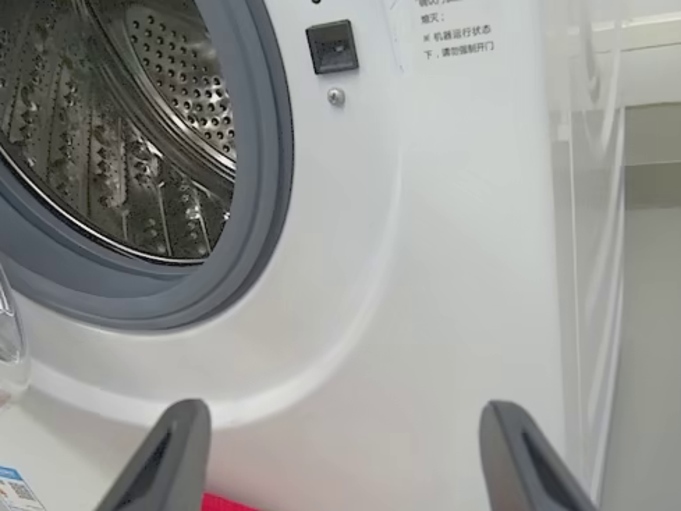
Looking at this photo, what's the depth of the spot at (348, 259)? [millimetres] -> ~401 millimetres.
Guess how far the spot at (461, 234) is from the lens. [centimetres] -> ~34.8 centimetres.
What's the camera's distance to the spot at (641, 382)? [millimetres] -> ~794 millimetres.
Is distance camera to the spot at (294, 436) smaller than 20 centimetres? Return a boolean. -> False
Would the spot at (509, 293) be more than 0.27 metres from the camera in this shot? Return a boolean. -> True
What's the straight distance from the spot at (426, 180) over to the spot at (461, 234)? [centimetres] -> ~3.3 centimetres.
